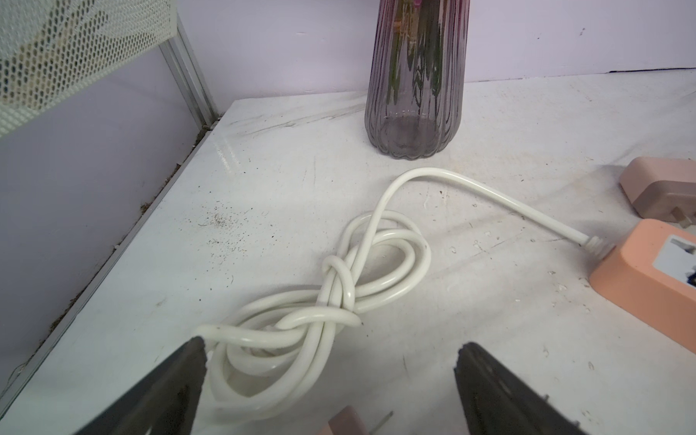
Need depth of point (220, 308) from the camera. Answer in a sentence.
In this image, the depth of point (220, 308) is roughly 7.6 in.
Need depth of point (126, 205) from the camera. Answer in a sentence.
In this image, the depth of point (126, 205) is roughly 11.9 in.
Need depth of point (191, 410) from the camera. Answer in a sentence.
In this image, the depth of point (191, 410) is roughly 3.4 in.
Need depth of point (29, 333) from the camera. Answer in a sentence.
In this image, the depth of point (29, 333) is roughly 8.2 in.
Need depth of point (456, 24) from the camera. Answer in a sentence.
In this image, the depth of point (456, 24) is roughly 8.5 in.
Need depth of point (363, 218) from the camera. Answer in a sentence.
In this image, the depth of point (363, 218) is roughly 9.1 in.
